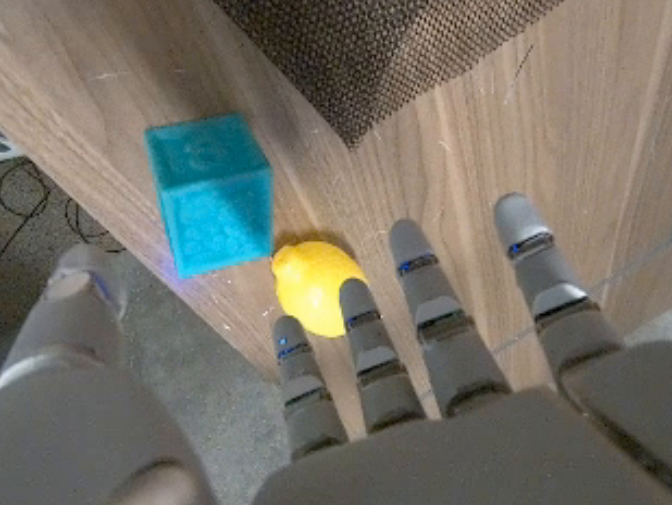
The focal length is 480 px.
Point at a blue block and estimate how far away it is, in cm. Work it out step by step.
Location: (209, 166)
Endpoints: (161, 204), (270, 181)
Span in the image = √((270 − 161)² + (204 − 181)²) = 111 px
True span ≈ 5.5 cm
Distance = focal length × true span / span in the image = 480 × 5.5 / 111 = 23.8 cm
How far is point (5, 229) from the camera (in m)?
1.36
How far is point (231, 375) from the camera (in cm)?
120.6
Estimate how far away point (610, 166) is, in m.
0.45
